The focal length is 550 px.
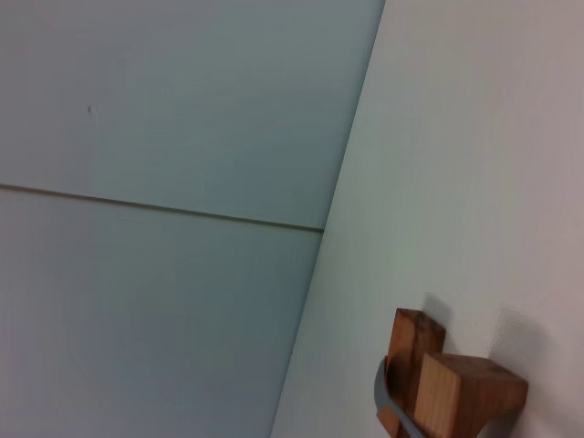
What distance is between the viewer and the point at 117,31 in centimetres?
42.1

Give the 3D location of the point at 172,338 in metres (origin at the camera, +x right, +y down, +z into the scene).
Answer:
(-0.121, 0.115, 0.535)

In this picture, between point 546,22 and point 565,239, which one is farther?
point 546,22

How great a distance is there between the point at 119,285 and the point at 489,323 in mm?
361

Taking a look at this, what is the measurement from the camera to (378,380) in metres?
0.28

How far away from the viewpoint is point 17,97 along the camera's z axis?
0.43 meters

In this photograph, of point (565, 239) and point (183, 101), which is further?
point (183, 101)

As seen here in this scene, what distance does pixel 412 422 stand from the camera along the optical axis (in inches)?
8.96

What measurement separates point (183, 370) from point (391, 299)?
0.29 m

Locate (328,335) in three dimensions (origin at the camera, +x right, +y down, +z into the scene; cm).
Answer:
(2.5, 9.5, 45.5)

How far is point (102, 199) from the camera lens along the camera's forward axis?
0.47 m

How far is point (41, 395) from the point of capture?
53.3 cm

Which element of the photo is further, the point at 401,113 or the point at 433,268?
the point at 401,113

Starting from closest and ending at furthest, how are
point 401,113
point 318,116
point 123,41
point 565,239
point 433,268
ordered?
point 565,239 → point 433,268 → point 401,113 → point 123,41 → point 318,116

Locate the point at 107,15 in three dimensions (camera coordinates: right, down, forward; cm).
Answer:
(-14.2, -15.3, 41.6)

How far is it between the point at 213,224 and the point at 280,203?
6.3 cm

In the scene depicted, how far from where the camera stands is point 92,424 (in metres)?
0.56

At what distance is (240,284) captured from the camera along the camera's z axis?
1.725ft

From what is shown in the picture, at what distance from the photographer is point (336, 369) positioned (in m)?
0.42

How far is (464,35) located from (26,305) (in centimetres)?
42.0

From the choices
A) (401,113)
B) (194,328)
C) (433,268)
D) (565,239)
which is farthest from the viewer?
(194,328)

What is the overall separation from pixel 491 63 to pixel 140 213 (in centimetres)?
32.1

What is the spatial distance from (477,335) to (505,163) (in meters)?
0.08
